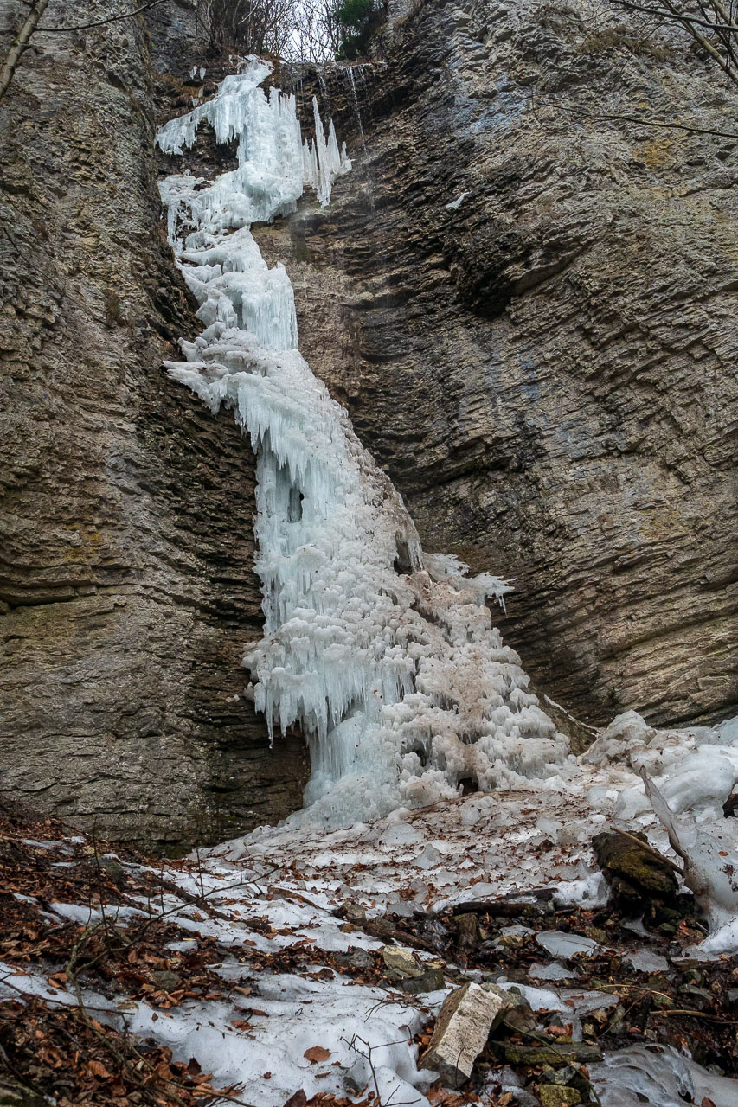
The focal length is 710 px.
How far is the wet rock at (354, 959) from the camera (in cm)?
325.4
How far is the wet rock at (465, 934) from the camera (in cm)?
379.7
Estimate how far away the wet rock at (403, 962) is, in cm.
324.2
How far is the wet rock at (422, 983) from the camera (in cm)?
295.1
